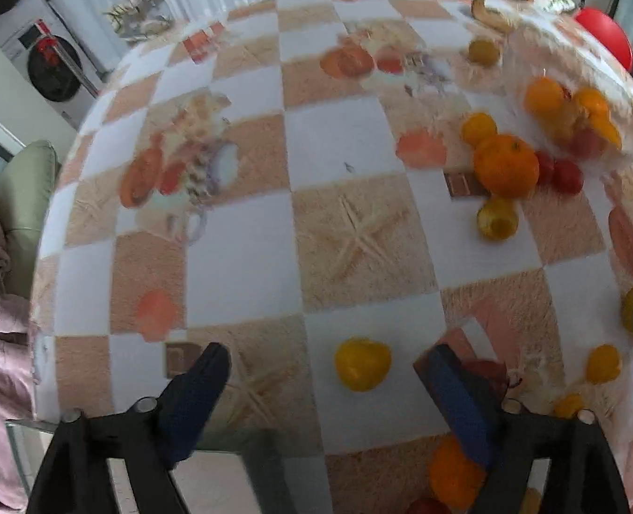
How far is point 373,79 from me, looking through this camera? 17.6cm
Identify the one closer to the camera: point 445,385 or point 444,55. point 445,385
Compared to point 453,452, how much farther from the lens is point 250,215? 6.9cm
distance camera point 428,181 14.2cm
